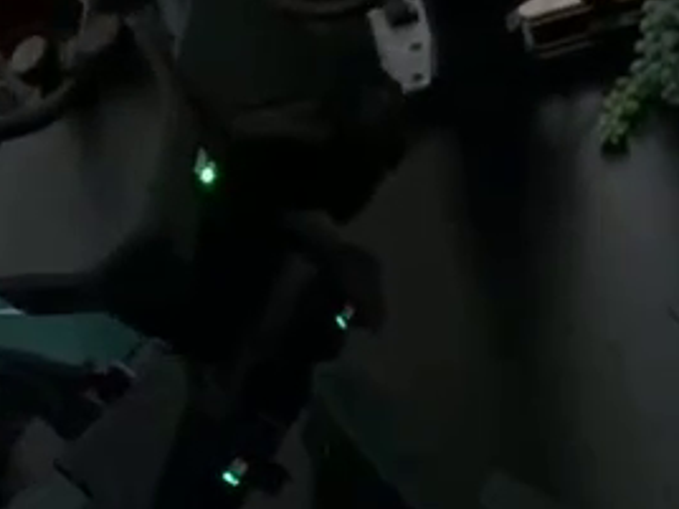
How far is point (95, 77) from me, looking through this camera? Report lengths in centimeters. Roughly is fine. 20
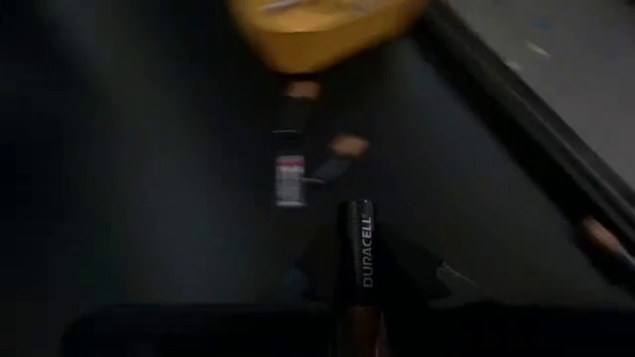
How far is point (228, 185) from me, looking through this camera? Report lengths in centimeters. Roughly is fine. 24
